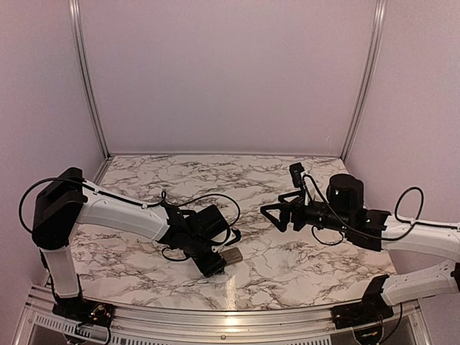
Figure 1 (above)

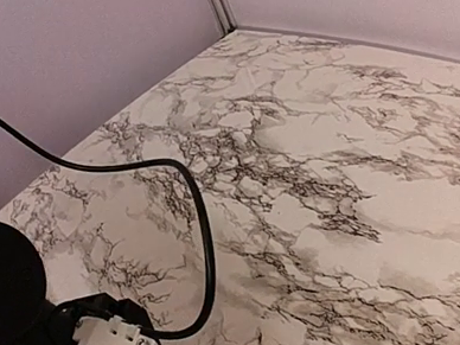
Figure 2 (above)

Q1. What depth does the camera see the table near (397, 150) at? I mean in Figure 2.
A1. That's 42.3 centimetres.

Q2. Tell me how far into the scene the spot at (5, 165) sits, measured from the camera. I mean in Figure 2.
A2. I'd estimate 68.8 centimetres.

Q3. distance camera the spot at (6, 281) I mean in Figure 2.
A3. Looks like 16.3 centimetres.

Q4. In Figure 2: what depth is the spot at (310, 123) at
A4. About 51.2 centimetres.

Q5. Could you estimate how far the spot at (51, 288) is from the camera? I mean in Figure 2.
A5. Estimated at 44.8 centimetres.

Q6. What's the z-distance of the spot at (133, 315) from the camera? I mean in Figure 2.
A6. 27.0 centimetres.

